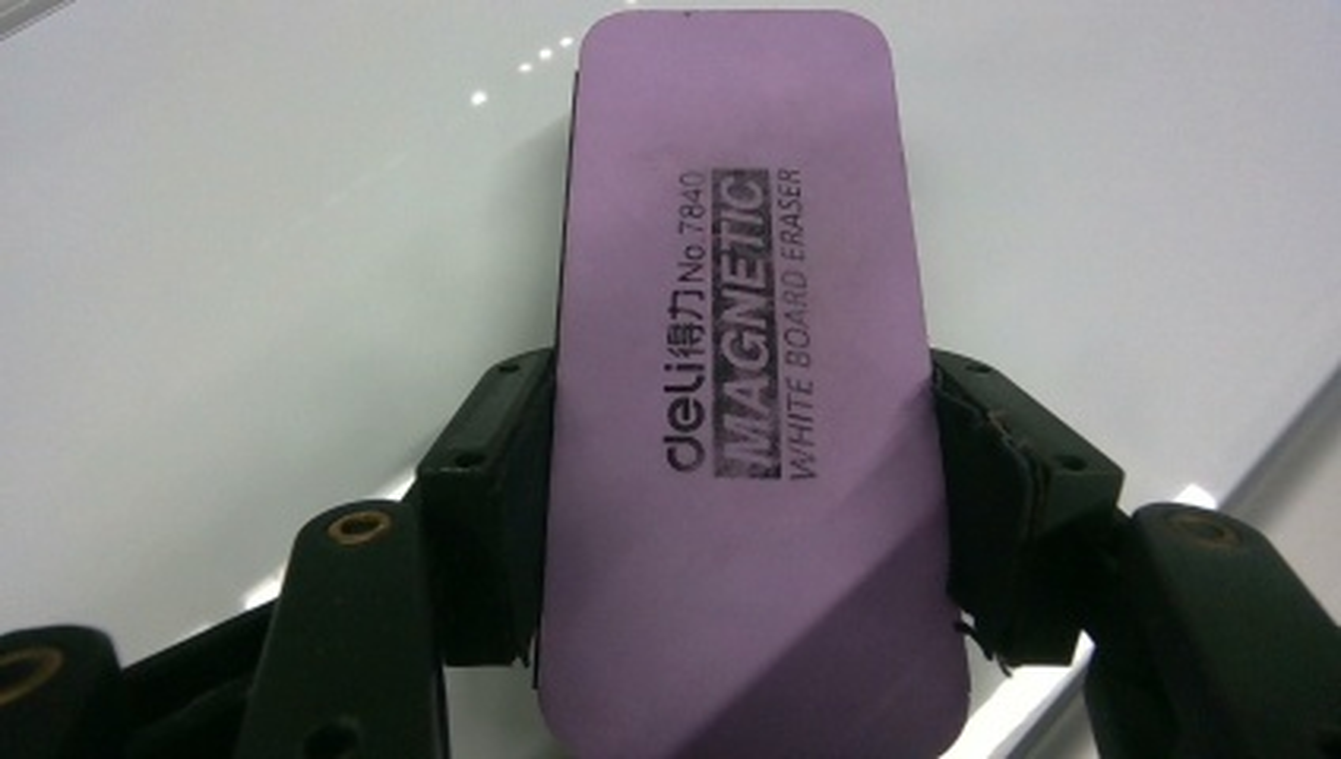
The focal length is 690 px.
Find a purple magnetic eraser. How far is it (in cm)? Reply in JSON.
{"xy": [751, 640], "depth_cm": 7.6}
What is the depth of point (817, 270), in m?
0.09
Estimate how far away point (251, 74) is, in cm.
14.9
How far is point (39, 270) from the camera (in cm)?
13.3
